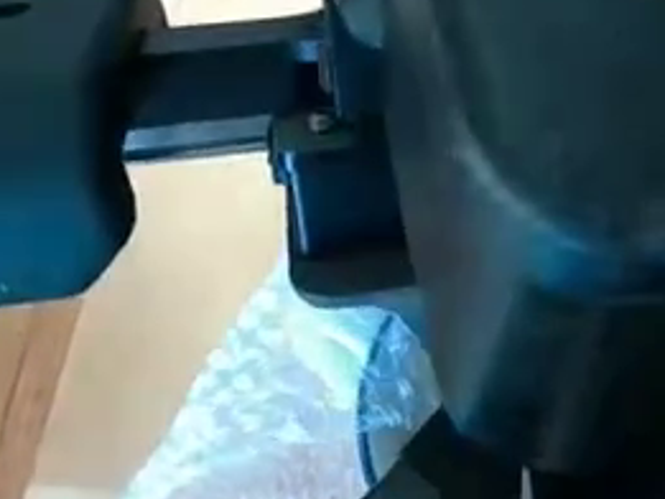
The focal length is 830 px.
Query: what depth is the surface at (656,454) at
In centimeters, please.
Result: 6.9 cm
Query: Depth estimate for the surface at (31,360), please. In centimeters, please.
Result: 30.0 cm
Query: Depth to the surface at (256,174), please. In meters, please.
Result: 0.324 m
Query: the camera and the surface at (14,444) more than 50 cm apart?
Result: no
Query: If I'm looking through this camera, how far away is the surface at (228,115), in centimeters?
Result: 12.8 cm
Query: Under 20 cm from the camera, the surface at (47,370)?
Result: no
